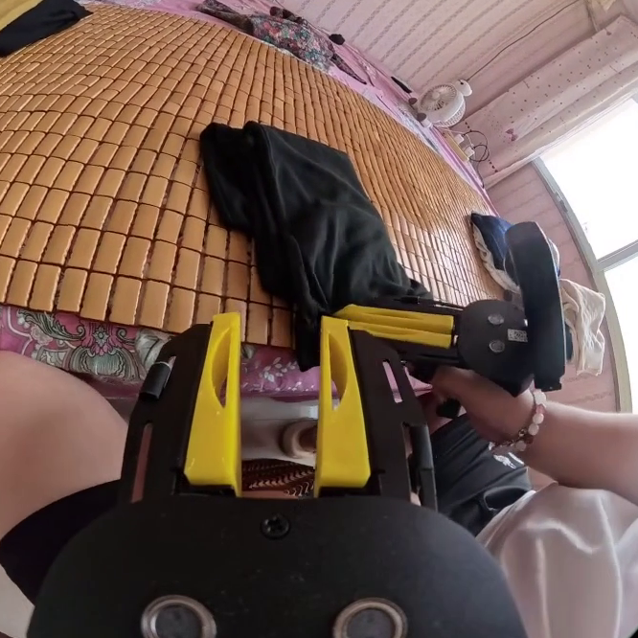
Of the spot at pixel column 307, row 447 and the spot at pixel column 272, row 238, nearest the camera position is the spot at pixel column 272, row 238.
The spot at pixel column 430, row 224 appears at a camera distance of 0.543 m.
The 3D distance between the spot at pixel column 307, row 447 and the spot at pixel column 116, row 123 comes to 0.766 m.
